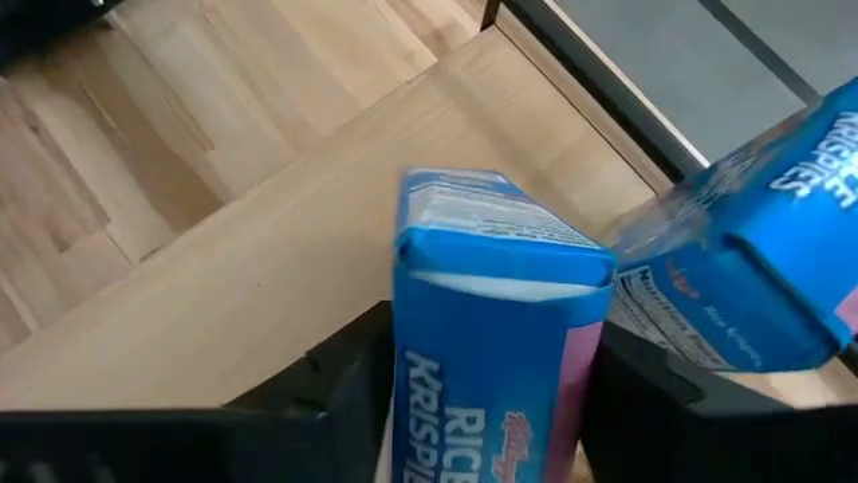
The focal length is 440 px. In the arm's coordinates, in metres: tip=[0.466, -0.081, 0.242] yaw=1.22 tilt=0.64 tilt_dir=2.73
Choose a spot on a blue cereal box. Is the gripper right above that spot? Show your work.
Blue cereal box: pixel (502, 275)
Where the gripper would land: (477, 316)
Error right in the image ≈ -0.003 m
Error up in the image ≈ 0.001 m
Image right, in the arm's axes = (cos(yaw), sin(yaw)) = (cos(1.22), sin(1.22)) = (0.344, 0.939)
Image up, in the arm's axes = (-sin(yaw), cos(yaw)) = (-0.939, 0.344)
Move = error right · image right + error up · image up = -0.003 · (0.344, 0.939) + 0.001 · (-0.939, 0.344) = (-0.002, -0.002) m
Goal = tip + move = (0.466, -0.081) + (-0.002, -0.002) = (0.464, -0.083) m
Length of the move = √((-0.002)² + (-0.002)²) = 0.003 m
Lined up (within 0.02 m)? 0.003 < 0.02, so yes
